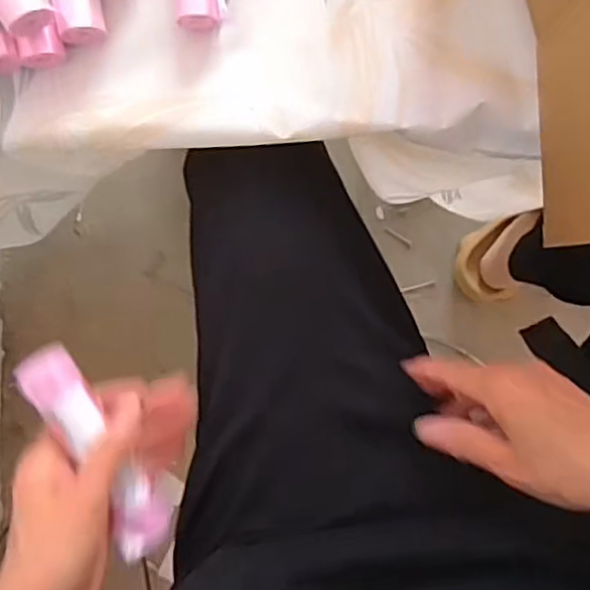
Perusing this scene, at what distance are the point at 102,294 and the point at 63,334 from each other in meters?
0.073

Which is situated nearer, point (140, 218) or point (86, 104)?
point (86, 104)

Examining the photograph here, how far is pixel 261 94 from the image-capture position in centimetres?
41.9

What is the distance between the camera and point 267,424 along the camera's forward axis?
40.1 centimetres

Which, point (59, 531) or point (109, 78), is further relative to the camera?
point (109, 78)

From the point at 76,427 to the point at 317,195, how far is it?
21.1 centimetres

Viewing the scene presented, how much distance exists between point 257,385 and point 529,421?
0.519 ft

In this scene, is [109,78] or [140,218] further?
[140,218]

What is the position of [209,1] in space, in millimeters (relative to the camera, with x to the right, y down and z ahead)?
(-54, -186, 403)

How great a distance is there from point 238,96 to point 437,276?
1.813ft

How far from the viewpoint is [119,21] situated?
16.62 inches

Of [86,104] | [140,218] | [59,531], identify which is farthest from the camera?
[140,218]

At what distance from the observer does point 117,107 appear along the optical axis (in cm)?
41.9

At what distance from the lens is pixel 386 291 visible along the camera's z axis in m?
0.478

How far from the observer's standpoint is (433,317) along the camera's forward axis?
914mm

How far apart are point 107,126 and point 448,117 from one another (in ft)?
0.714

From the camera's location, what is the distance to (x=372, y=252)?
0.476m

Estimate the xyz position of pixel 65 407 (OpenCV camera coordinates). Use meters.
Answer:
(-0.124, 0.059, 0.368)

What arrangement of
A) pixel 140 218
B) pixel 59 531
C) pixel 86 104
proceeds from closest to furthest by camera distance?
pixel 59 531 < pixel 86 104 < pixel 140 218

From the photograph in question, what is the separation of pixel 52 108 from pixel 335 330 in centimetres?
23.1

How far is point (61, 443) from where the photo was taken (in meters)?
0.373

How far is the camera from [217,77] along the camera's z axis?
0.424 meters

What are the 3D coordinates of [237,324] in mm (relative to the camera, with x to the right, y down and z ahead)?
(-36, 17, 424)
